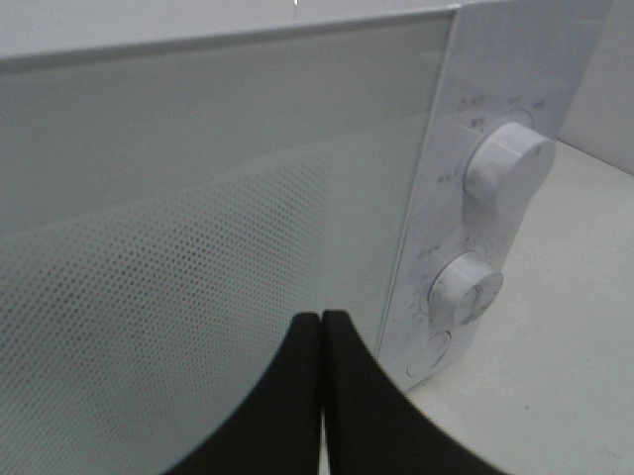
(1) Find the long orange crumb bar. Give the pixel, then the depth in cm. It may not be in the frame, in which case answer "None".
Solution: None
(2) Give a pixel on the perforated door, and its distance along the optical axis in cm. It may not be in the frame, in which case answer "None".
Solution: column 199, row 247, 12.8 centimeters
